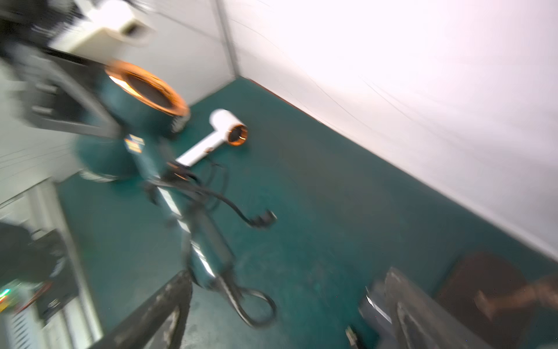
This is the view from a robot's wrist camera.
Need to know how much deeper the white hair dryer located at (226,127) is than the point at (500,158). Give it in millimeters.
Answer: 212
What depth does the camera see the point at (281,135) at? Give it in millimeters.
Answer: 685
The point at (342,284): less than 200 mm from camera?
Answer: Nope
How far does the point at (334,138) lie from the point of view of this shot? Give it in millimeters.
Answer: 665
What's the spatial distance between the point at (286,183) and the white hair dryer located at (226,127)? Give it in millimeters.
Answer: 253
